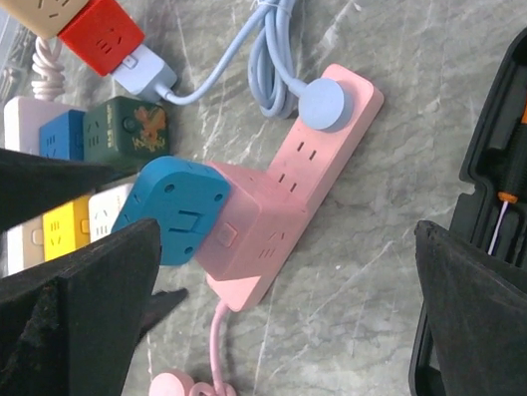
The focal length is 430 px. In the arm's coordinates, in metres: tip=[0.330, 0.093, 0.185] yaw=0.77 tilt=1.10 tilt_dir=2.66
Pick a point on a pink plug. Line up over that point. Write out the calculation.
Pink plug: at (278, 195)
Where the gripper would land: (425, 230)
Offset right in the picture ≈ -0.086 m
Offset up in the picture ≈ 0.023 m
Picture right, in the arm's axes = (cos(yaw), sin(yaw)) = (cos(0.77), sin(0.77)) = (0.718, 0.696)
Picture up, in the arm's axes = (-sin(yaw), cos(yaw)) = (-0.696, 0.718)
Move = offset right × picture right + offset up × picture up = -0.086 × (0.718, 0.696) + 0.023 × (-0.696, 0.718) = (-0.078, -0.043) m
Target = tip + move = (0.330, 0.093) + (-0.078, -0.043) = (0.252, 0.050) m
Distance to move = √((-0.078)² + (-0.043)²) = 0.089 m
Lined up to begin with (within 0.02 m)? 0.089 ≥ 0.02, so no
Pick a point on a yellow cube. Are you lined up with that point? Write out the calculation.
Yellow cube: at (64, 219)
Where the gripper would land: (425, 230)
Offset right in the picture ≈ -0.307 m
Offset up in the picture ≈ 0.008 m
Picture right, in the arm's axes = (cos(yaw), sin(yaw)) = (cos(0.77), sin(0.77)) = (0.718, 0.696)
Picture up, in the arm's axes = (-sin(yaw), cos(yaw)) = (-0.696, 0.718)
Move = offset right × picture right + offset up × picture up = -0.307 × (0.718, 0.696) + 0.008 × (-0.696, 0.718) = (-0.226, -0.208) m
Target = tip + move = (0.330, 0.093) + (-0.226, -0.208) = (0.104, -0.115) m
Distance to move = √((-0.226)² + (-0.208)²) = 0.307 m
Lined up (within 0.02 m)? 0.307 ≥ 0.02, so no
